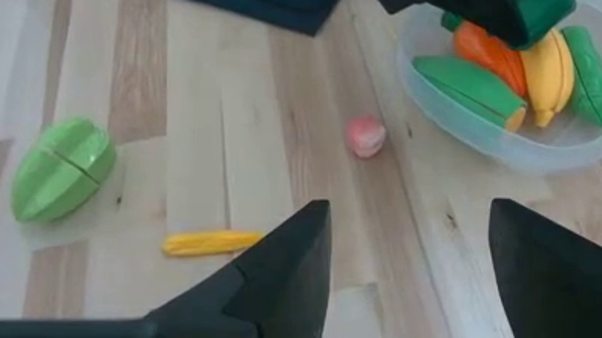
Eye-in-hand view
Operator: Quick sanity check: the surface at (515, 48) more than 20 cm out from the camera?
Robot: Yes.
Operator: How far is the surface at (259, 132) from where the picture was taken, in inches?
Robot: Roughly 15.2 in from the viewpoint.
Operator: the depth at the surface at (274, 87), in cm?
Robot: The depth is 40.8 cm.
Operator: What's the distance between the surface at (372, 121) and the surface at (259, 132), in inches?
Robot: Best guess: 3.5 in.
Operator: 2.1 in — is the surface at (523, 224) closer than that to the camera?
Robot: No.
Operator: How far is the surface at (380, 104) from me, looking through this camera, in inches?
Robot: Looks like 15.2 in.
